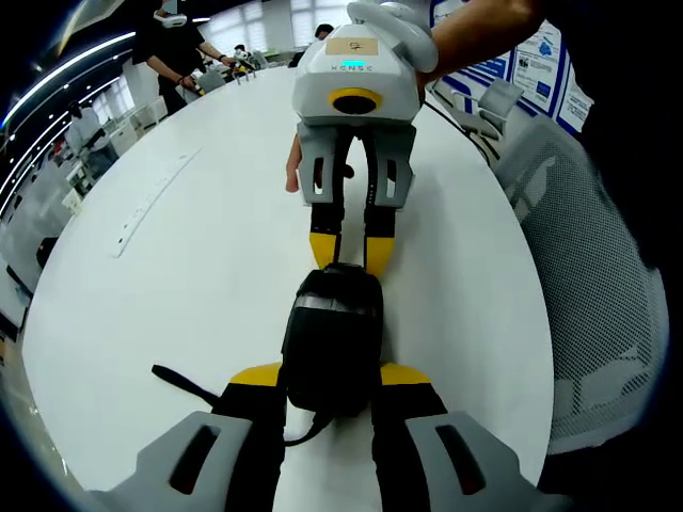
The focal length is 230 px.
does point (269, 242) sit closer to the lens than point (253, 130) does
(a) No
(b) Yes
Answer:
(b) Yes
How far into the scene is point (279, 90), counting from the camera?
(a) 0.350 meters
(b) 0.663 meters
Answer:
(b) 0.663 meters
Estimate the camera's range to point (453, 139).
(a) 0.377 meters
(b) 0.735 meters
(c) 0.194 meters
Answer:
(a) 0.377 meters
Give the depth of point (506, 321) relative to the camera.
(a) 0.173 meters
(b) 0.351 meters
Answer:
(a) 0.173 meters
